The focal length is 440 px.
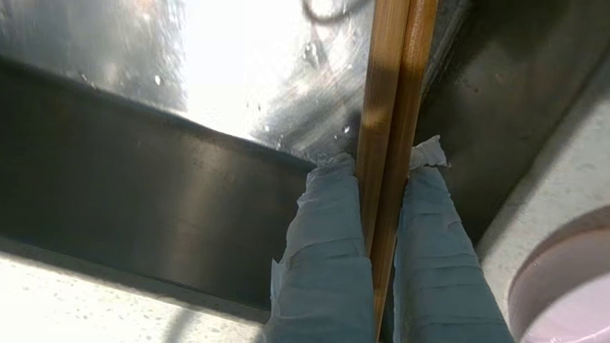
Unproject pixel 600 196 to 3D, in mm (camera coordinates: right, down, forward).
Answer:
(156, 13, 222)

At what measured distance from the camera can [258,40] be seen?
0.409m

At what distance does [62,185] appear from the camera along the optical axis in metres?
0.340

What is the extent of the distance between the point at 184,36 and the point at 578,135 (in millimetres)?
332

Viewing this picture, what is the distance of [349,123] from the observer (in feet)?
1.422

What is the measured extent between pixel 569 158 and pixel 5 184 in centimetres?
36.1

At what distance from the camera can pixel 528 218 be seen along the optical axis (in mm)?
233

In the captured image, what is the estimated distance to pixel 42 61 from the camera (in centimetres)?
42.7

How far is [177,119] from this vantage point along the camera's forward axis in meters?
0.441

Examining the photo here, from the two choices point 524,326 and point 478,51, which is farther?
point 478,51

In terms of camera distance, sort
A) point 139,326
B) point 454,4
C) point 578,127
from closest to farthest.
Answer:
point 578,127
point 139,326
point 454,4

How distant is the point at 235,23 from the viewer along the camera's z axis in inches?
15.94

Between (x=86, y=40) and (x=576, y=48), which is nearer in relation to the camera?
(x=576, y=48)

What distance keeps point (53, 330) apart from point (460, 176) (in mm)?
291

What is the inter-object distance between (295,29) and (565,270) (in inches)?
11.57

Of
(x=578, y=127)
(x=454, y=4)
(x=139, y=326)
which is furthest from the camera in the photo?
(x=454, y=4)

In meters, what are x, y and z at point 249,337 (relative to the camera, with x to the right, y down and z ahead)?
(-0.036, 0.108, 0.283)

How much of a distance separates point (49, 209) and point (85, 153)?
0.241 ft

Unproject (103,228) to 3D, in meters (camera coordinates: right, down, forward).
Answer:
(-0.142, 0.041, 0.319)

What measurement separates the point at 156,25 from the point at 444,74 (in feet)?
0.852

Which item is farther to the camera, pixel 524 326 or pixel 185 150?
pixel 185 150

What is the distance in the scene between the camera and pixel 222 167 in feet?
1.378

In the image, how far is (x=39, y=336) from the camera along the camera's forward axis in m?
0.292
